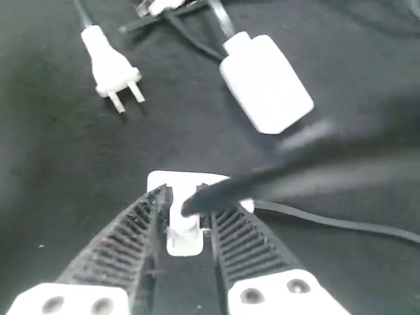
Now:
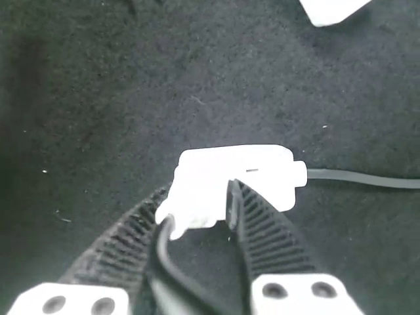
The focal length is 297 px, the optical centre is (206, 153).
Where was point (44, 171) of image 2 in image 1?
[38, 245]
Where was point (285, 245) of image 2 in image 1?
on the gripper
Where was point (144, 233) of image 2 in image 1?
on the gripper
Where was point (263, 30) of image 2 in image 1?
[222, 136]
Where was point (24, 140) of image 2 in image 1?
[26, 217]
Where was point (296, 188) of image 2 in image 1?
hidden
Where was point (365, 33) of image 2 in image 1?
[296, 140]
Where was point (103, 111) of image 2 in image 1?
[95, 194]
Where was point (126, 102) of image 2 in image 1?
[115, 187]
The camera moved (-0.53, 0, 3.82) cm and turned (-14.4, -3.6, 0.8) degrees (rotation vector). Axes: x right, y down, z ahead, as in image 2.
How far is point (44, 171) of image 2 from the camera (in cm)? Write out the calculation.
Match in image 1: (38, 245)
Lens distortion: small
Without the rotation = (38, 245) rotated by (14.4, 3.6, -0.8) degrees = (69, 168)
Shift in x = 69 - 44 = 25 px
Pixels from centre = 69 - 206 = -137 px
Depth = (focal length × move right - pixels from centre × move ahead) / shift = (297 × (-0.53) - (-137) × 3.82) / 25 = (-157.41 - (-523.34)) / 25 = 365.93 / 25 = 14.6 cm
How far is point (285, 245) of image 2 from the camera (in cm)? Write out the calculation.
Match in image 1: it moves with the camera, so can't triangulate
Depth by eye ≈ 9.1 cm
